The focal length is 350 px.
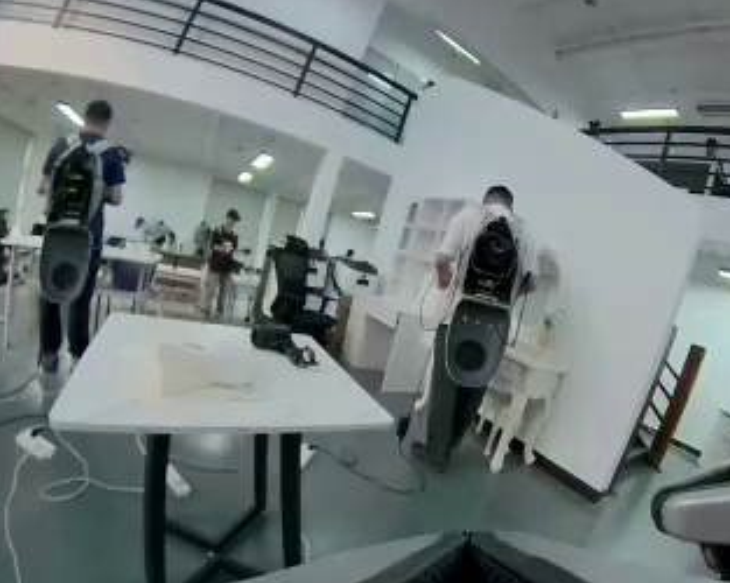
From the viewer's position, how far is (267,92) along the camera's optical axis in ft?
14.148

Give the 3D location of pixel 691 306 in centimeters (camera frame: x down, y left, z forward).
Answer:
(2.2, -402.8, 324.2)

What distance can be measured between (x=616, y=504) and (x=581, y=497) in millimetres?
292

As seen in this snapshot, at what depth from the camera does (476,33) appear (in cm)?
540.2

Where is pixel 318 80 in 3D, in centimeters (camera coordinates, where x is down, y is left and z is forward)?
(-278.5, 71.1, 460.6)

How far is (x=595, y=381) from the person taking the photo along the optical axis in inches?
76.35

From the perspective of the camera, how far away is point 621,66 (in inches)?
196.79

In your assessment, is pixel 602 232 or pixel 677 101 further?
pixel 677 101

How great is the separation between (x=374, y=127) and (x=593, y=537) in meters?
5.258

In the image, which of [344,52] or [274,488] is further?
[344,52]

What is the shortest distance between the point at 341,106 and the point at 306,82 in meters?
0.600

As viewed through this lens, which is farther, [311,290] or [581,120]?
[581,120]

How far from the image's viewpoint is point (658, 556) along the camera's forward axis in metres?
1.158

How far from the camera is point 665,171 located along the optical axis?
123.61 inches

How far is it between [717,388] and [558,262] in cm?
301.4

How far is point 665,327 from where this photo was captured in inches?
64.14

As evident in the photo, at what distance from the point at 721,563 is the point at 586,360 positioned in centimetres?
234.7

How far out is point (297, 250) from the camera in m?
3.696

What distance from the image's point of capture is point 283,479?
903 millimetres

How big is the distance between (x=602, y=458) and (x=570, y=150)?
94.83 inches

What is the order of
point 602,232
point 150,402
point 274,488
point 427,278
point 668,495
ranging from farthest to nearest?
point 427,278, point 602,232, point 274,488, point 150,402, point 668,495

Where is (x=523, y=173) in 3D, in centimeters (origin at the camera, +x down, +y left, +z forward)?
(-109.2, -134.0, 290.2)

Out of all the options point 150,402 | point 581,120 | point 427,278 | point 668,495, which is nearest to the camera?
point 668,495
